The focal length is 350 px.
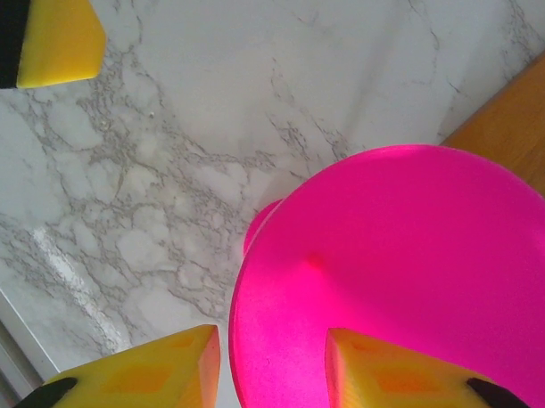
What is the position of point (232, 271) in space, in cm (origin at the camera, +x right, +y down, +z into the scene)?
(-2.7, 4.6, 23.7)

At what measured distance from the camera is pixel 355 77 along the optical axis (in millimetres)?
263

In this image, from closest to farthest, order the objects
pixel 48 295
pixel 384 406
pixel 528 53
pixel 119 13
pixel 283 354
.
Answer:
pixel 384 406, pixel 283 354, pixel 48 295, pixel 119 13, pixel 528 53

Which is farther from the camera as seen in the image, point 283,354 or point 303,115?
point 303,115

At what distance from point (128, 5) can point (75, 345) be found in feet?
0.760

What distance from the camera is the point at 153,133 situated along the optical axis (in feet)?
0.783

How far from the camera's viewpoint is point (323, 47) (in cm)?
26.2

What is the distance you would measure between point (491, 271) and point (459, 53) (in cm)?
23.6

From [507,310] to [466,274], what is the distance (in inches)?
0.58

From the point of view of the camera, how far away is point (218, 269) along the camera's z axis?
235 millimetres

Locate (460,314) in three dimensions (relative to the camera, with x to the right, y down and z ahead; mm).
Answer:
(59, 35, 109)

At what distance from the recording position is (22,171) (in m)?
0.225

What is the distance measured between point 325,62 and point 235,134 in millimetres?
87

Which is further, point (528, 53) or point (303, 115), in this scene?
point (528, 53)

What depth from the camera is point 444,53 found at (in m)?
0.275

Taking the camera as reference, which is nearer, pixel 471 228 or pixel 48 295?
pixel 471 228

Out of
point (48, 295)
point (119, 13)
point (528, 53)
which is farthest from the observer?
point (528, 53)

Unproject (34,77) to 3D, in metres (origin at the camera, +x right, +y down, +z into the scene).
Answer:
(-0.060, -0.032, 0.087)

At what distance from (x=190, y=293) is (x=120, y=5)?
205mm

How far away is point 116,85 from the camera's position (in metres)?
0.239

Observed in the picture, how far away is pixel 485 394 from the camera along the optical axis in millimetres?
59

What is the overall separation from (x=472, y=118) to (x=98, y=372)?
0.941 feet

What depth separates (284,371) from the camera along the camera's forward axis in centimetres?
9.9
